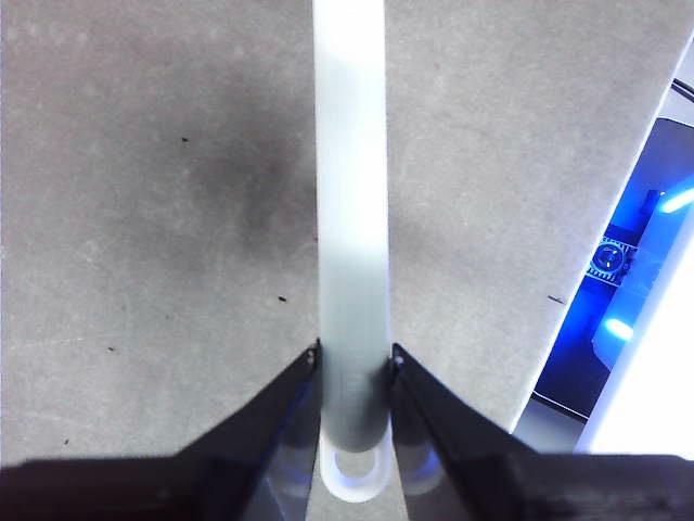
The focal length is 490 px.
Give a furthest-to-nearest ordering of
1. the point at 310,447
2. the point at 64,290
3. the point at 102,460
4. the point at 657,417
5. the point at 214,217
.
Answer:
the point at 64,290, the point at 214,217, the point at 657,417, the point at 310,447, the point at 102,460

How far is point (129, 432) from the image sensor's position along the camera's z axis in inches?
12.73

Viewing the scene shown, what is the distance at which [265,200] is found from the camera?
304 millimetres

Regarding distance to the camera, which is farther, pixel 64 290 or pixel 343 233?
pixel 64 290

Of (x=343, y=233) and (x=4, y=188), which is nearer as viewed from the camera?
(x=343, y=233)

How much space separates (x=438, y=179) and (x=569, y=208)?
0.072m

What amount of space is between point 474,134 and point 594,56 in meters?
0.073

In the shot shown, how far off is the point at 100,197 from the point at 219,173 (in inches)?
3.43

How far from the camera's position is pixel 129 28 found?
327mm

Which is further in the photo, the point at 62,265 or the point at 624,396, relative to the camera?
the point at 62,265

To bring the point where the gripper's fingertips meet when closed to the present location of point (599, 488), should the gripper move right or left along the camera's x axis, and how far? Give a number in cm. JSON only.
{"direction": "right", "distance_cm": 2.6}

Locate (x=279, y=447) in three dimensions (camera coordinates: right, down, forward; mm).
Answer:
(-13, 31, 83)

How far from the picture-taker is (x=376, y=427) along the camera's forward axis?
12.0 cm

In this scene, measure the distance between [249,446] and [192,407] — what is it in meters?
0.256

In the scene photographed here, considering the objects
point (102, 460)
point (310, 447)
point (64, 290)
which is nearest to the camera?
point (102, 460)

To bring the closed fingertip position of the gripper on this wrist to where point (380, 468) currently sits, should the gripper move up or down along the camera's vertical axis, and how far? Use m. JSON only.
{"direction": "down", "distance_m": 0.026}

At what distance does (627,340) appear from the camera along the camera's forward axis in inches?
10.99

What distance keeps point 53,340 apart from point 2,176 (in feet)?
0.400

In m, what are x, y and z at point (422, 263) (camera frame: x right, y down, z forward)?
(0.039, 0.001, 0.284)

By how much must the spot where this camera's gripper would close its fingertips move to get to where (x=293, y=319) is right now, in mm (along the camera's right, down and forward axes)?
(-38, 9, 168)

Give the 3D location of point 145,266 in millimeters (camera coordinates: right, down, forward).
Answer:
(-137, 3, 322)

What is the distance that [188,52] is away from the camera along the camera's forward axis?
317mm

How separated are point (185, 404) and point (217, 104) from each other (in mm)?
191

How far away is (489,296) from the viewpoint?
27.6 centimetres

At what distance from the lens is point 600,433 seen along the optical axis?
0.877 ft

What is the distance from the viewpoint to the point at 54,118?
13.31 inches

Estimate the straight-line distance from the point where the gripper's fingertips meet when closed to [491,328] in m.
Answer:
0.162
